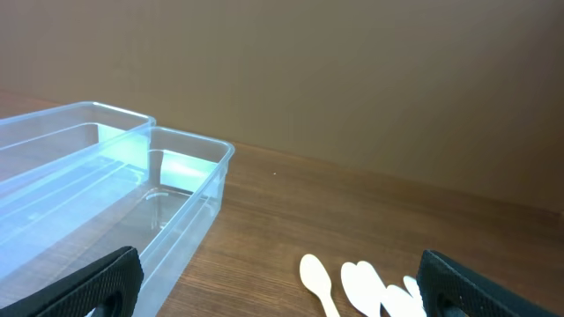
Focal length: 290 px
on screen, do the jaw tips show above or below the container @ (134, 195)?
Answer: Below.
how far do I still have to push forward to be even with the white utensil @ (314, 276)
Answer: 17.3 cm.
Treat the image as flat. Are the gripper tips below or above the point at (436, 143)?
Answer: Below.
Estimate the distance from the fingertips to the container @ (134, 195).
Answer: 37.7 cm.
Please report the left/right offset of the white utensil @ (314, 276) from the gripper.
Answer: 3.9 cm right.
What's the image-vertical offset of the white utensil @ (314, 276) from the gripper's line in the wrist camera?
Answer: 19.2 cm down.
